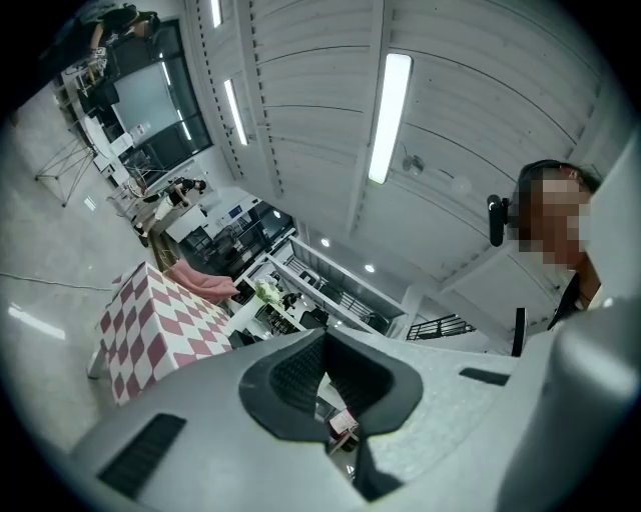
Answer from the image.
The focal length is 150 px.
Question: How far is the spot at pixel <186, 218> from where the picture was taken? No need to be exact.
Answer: Roughly 310 centimeters.

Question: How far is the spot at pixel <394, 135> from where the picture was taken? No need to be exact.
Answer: Roughly 105 centimeters.

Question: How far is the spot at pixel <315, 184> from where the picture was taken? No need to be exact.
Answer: Roughly 266 centimeters.

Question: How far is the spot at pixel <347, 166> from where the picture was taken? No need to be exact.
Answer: Roughly 200 centimeters.

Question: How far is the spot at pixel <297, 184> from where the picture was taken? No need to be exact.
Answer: Roughly 298 centimeters.

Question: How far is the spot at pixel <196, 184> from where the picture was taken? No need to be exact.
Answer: Roughly 245 centimeters.

